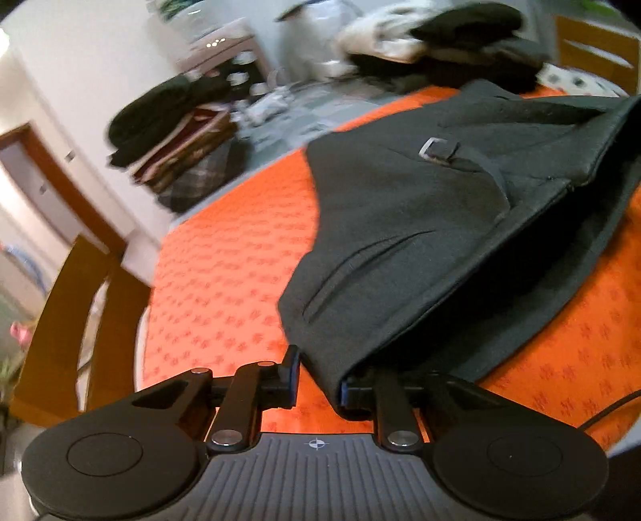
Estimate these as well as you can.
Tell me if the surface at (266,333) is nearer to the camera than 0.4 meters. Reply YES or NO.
YES

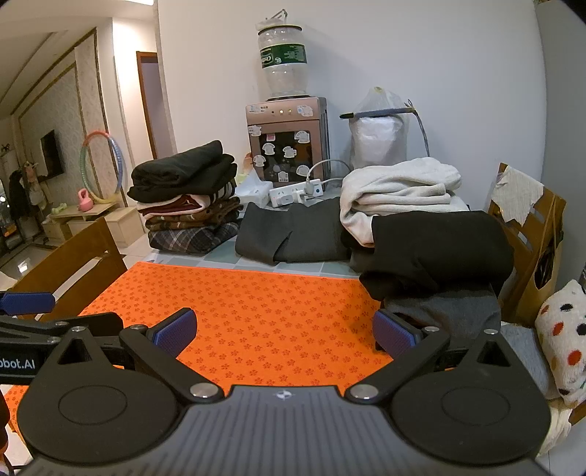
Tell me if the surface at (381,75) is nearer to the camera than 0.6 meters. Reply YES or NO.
NO

